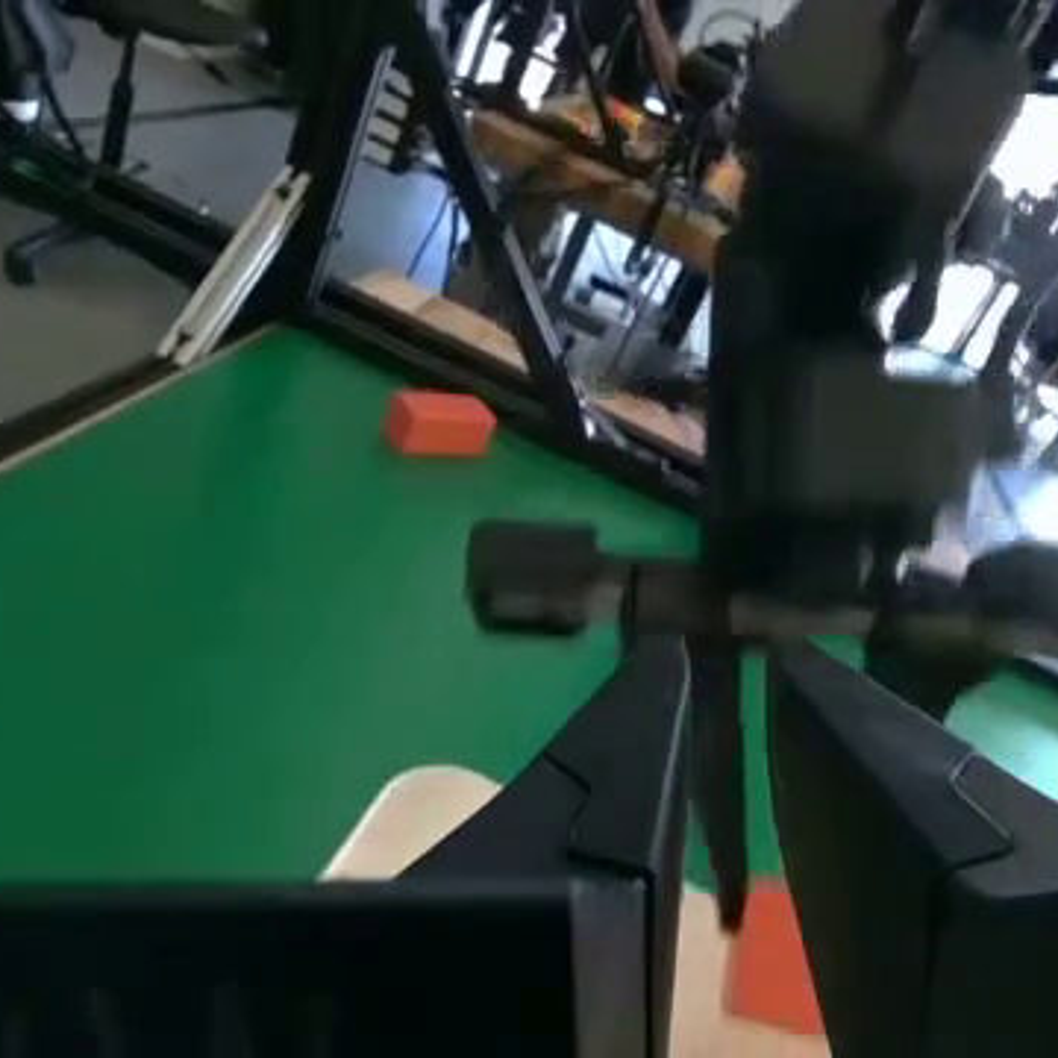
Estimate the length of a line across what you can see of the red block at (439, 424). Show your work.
Actual span ≈ 6.2 cm
Opposite edges: (389, 420), (491, 429)
Apparent span = sqrt((491 - 389)^2 + (429 - 420)^2) = 102 px
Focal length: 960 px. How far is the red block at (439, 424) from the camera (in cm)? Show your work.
Depth = focal length * actual span / apparent span = 960 * 6.2 / 102 = 58.4 cm
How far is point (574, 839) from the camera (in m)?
0.062
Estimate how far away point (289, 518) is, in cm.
49.0
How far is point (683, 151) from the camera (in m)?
1.664
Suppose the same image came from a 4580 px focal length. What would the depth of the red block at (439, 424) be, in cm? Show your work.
Depth = focal length * actual span / apparent span = 4580 * 6.2 / 102 = 278.4 cm
